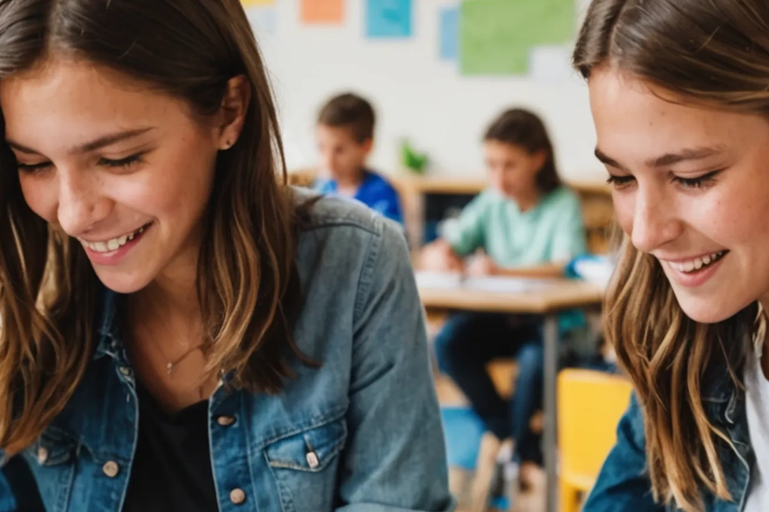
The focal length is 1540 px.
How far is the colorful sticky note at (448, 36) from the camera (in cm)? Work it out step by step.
Endpoints: (448, 5), (448, 61)
Physical size ≈ 25.1 cm
Apparent size = 61 - 5 = 56 px
Distance = focal length * physical size / apparent size = 1540 * 25.1 / 56 = 690.2 cm
